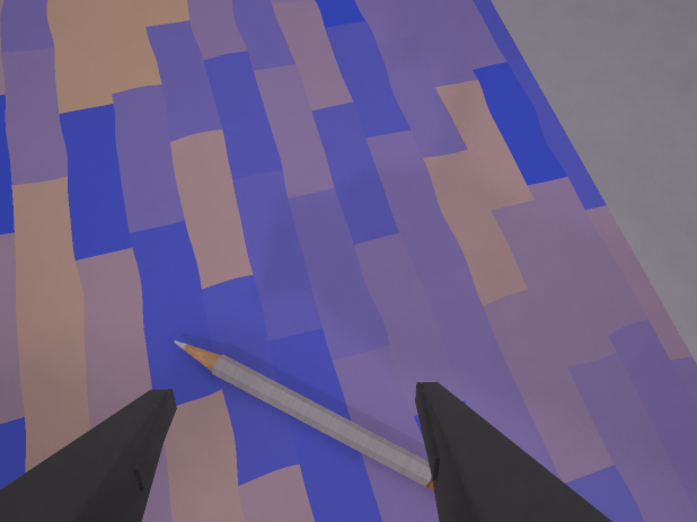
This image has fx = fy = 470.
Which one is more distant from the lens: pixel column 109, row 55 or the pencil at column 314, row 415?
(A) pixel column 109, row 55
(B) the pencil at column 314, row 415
(A)
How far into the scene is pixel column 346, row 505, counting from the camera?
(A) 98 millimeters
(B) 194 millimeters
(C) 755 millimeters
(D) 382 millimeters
(B)
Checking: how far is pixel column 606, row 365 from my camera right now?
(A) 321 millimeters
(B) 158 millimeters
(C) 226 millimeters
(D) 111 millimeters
(C)
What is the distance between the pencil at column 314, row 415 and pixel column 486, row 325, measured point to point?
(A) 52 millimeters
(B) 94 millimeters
(B)
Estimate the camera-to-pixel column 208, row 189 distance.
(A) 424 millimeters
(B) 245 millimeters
(B)
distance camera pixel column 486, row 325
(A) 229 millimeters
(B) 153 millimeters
(A)
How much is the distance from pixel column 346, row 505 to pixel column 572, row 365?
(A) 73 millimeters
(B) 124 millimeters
(B)
